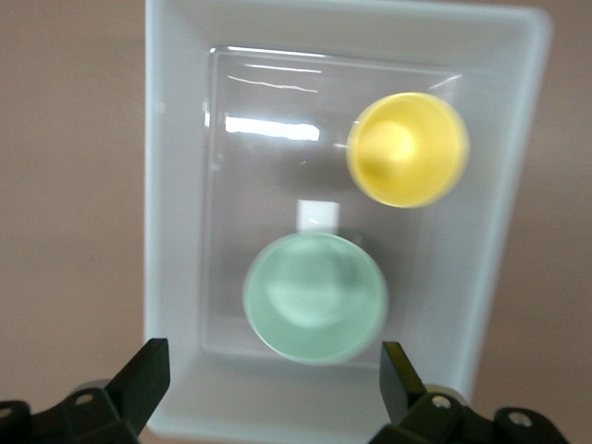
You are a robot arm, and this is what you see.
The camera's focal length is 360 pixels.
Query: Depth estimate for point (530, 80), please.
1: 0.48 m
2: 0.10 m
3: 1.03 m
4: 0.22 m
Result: 4
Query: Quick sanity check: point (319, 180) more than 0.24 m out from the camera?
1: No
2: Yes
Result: 2
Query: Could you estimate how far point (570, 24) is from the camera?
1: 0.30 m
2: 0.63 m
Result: 1
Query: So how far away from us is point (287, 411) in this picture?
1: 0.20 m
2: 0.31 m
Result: 2
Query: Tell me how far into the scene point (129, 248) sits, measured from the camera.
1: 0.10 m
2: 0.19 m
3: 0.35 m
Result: 3
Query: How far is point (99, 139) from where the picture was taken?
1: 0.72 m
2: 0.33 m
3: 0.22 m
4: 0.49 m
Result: 2
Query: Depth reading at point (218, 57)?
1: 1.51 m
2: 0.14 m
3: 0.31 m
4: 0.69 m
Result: 3
